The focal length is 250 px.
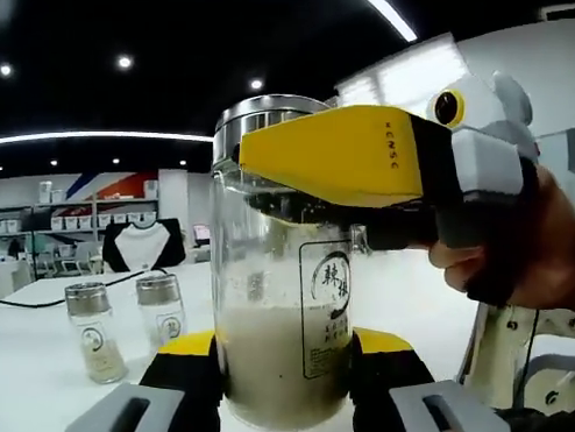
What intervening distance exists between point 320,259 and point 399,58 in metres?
2.942

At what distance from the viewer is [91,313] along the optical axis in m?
0.139

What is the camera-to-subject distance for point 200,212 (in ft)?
17.442

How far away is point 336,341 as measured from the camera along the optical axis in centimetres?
8.1

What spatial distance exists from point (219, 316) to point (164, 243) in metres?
1.202

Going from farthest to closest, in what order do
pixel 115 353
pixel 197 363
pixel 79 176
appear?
1. pixel 79 176
2. pixel 115 353
3. pixel 197 363

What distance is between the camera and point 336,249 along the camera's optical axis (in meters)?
0.083

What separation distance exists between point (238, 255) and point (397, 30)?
8.163ft

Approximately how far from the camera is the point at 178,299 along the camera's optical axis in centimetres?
20.0

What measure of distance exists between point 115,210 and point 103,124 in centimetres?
178.9

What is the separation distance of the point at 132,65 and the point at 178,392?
10.569 ft

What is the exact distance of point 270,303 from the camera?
2.97 inches

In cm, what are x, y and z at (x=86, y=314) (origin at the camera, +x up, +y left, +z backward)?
(-7.8, 16.2, -13.5)

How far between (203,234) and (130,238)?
2.175 meters

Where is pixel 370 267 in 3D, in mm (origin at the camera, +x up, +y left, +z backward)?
(-140, -230, -638)

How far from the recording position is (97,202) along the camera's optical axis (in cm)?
373.5

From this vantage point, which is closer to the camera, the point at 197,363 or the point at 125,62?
the point at 197,363

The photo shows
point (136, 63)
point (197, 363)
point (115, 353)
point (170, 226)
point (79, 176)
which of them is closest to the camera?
point (197, 363)

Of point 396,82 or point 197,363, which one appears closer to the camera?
point 197,363

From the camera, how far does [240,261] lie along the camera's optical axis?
3.09 inches

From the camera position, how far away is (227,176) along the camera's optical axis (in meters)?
0.081

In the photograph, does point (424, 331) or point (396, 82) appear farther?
point (396, 82)

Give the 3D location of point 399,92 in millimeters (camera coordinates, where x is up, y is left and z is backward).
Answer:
(1318, -1187, -2167)
